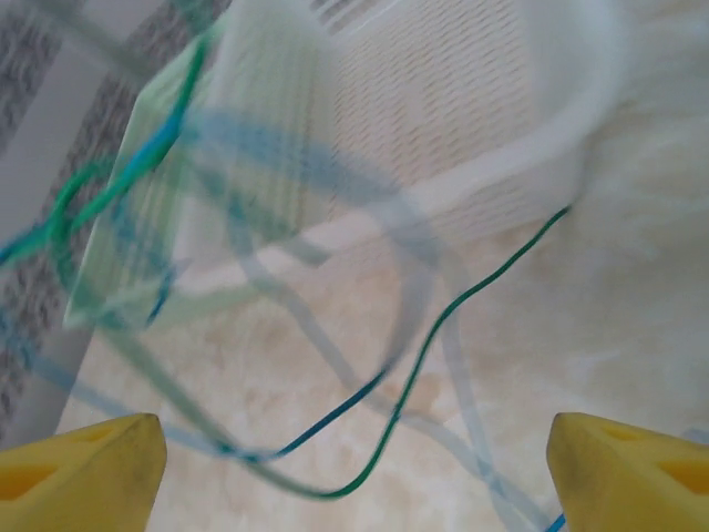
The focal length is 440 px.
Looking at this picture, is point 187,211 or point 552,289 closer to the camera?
point 552,289

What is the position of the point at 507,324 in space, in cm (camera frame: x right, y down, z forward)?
(8.4, 2.9, 23.9)

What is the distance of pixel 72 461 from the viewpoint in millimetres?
70

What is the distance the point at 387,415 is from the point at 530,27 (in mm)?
276

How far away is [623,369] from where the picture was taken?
197mm

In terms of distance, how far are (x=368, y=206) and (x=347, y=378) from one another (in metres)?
0.146

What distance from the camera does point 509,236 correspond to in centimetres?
25.7

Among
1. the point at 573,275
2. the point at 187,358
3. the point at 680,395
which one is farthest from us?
the point at 187,358

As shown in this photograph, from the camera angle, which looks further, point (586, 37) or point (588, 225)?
point (588, 225)

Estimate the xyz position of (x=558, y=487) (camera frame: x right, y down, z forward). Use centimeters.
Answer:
(4.3, 4.5, 9.0)

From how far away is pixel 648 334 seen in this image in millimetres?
196

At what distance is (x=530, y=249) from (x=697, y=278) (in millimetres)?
78

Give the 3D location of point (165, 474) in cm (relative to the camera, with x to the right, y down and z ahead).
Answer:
(-16.5, 17.8, 37.6)

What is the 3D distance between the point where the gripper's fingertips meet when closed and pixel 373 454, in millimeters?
183

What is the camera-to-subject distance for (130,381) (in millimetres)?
476

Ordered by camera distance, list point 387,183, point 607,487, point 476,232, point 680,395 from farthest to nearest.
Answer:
point 387,183
point 476,232
point 680,395
point 607,487

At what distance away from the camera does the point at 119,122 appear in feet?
2.293

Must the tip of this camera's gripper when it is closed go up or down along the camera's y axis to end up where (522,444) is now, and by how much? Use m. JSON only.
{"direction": "down", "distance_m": 0.050}

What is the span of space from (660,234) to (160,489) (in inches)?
16.23

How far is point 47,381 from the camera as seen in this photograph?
1.958 ft

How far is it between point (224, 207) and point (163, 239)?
0.899 ft

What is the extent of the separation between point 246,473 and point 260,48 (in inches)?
14.07

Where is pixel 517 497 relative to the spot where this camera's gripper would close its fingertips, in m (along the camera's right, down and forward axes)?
(0.076, 0.072, 0.111)

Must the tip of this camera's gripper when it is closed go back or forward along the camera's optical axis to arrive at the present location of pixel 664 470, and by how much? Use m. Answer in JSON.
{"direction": "back", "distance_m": 0.024}

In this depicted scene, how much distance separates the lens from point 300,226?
352 mm

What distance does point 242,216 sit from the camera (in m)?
0.319

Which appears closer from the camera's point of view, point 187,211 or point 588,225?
point 588,225
